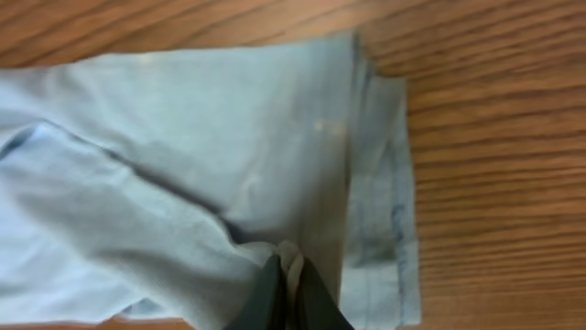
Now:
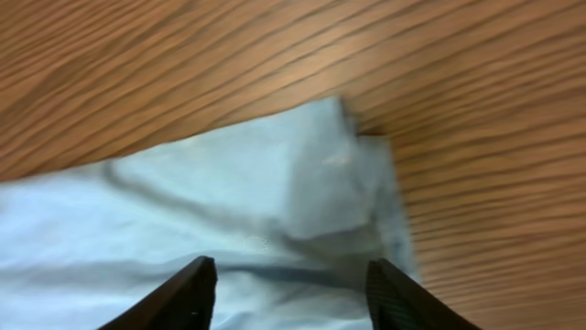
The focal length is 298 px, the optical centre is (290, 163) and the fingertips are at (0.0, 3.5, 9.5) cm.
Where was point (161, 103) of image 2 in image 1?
[121, 3]
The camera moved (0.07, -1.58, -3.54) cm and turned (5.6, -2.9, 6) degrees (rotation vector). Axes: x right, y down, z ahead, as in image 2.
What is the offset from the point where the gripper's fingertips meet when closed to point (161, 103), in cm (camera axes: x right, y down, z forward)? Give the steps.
Match in image 1: (121, 3)
Lens distortion: small
Without the rotation = (121, 3) rotated by (-5.6, 2.9, -6) degrees = (134, 59)
Shift in y = 59 - 103 = -44 px
Pixels from centre = 59 - 163 = -104 px
Depth = (focal length · move down - pixels from centre · move ahead) / shift = (298 · (-1.58) - (-104) · (-3.54)) / (-44) = (-470.84 - 368.16) / (-44) = -839 / (-44) = 19.1 cm
Right of the camera = (x - centre x) · depth / focal length = (161 - 290) · 19.1 / 298 = -8.3 cm
Down from the camera = (y - centre y) · depth / focal length = (103 - 163) · 19.1 / 298 = -3.8 cm
From the fingertips = (right, down, depth) - fingertips = (-8.3, -3.8, 19.1) - (0.0, 3.5, 9.5) = (-8.3, -7.3, 9.6) cm
If I closed now, would that point be between the fingertips? no
